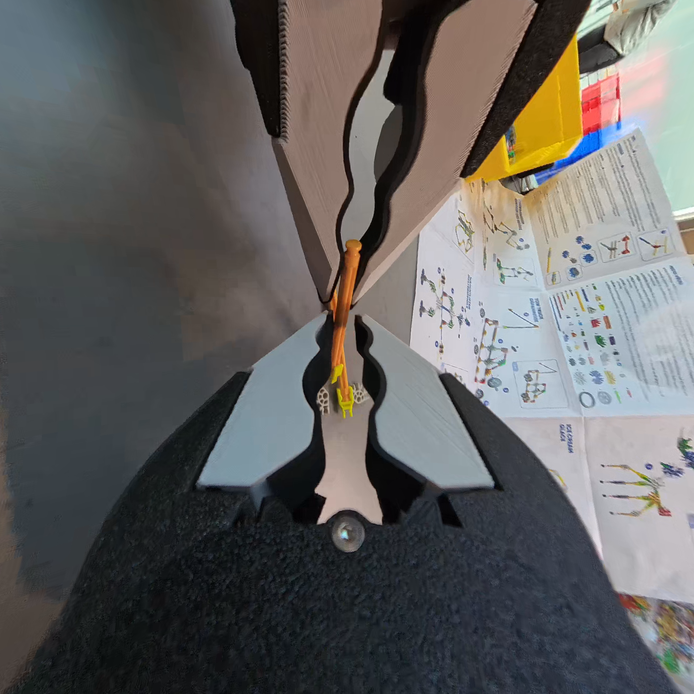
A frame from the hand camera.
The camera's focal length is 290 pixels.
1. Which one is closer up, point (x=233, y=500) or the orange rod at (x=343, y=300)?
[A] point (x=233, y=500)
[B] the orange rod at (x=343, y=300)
[A]
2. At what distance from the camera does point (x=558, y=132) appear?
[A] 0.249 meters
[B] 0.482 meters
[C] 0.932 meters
[B]
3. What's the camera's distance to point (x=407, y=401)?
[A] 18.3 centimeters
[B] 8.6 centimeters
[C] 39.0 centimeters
[B]
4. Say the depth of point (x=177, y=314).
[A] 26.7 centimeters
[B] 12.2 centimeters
[B]
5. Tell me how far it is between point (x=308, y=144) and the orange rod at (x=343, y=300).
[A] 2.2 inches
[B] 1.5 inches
[A]
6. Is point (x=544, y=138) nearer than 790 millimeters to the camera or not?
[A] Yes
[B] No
[A]
